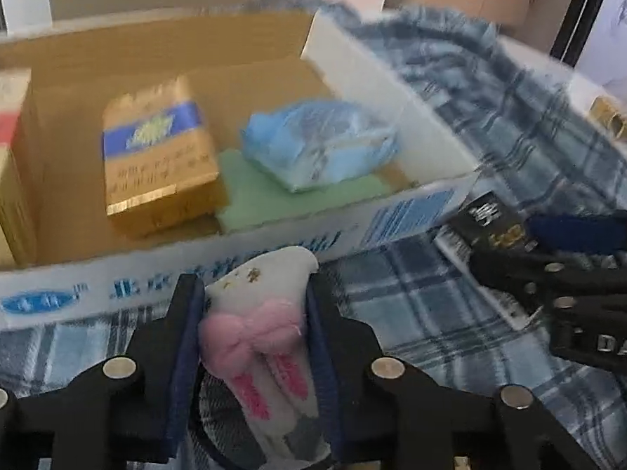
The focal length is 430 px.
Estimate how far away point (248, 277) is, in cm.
11.7
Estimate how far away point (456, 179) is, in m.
0.179
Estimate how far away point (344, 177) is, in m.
0.214
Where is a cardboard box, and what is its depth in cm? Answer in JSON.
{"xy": [161, 158], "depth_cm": 18.5}
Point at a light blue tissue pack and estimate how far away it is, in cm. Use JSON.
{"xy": [313, 142], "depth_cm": 20.0}
